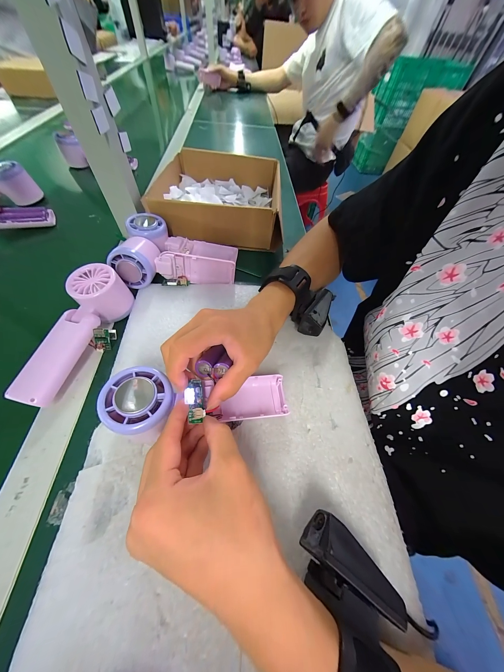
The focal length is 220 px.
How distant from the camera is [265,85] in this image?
42.28 inches

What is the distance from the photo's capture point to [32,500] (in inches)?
7.42

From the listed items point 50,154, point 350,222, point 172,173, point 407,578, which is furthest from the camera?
point 50,154

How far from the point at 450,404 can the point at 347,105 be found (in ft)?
3.748

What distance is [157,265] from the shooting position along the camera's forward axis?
1.001 ft

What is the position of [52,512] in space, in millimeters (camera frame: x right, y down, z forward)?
(-170, 151, 185)

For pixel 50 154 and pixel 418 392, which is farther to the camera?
pixel 50 154

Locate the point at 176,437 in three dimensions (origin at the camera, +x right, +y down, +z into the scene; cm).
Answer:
(-5.2, 7.0, 15.0)

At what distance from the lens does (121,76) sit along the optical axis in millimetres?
1087

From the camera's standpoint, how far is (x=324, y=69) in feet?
2.989

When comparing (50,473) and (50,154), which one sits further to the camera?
(50,154)

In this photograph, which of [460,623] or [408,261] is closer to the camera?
[408,261]

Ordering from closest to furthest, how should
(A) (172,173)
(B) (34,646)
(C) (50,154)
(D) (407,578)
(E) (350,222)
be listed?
(B) (34,646), (D) (407,578), (E) (350,222), (A) (172,173), (C) (50,154)

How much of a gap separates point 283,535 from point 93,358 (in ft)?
0.880

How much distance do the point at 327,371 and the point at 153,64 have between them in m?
2.096

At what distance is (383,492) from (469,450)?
81mm

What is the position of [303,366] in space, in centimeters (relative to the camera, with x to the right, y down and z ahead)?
(6.4, 3.7, 26.5)

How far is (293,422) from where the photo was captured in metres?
0.230

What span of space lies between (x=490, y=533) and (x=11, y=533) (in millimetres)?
380

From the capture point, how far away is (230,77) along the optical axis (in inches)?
41.67

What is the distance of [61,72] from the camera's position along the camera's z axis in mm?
226

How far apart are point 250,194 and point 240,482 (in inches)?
20.14

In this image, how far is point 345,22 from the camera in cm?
80.4
